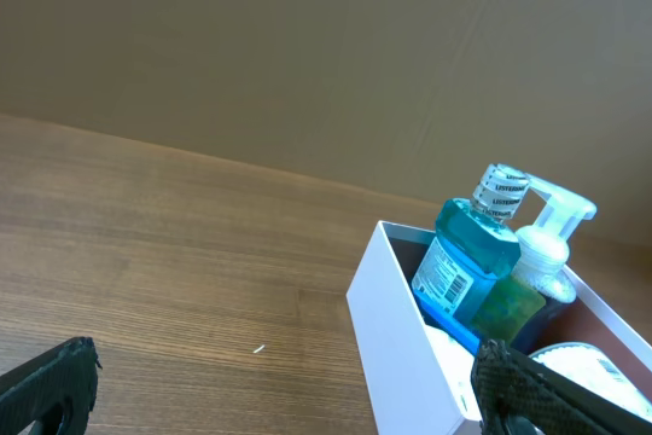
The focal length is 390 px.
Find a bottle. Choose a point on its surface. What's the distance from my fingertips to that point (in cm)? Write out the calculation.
Where the fingertips would meet: at (282, 357), depth ≈ 9.5 cm
Bottle: at (472, 254), depth ≈ 30.4 cm
Ahead = object depth - fingertip depth = 30.4 - 9.5 = 20.9 cm
Right of the fingertips ≈ 14.6 cm
Down from the fingertips ≈ -0.6 cm
Straight-line distance = sqrt(ahead^2 + right^2 + down^2) = sqrt(20.9^2 + 14.6^2 + (-0.6)^2) = 25.5 cm
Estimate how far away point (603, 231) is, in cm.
72.7
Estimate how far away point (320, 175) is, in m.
0.640
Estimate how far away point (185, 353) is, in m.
0.295
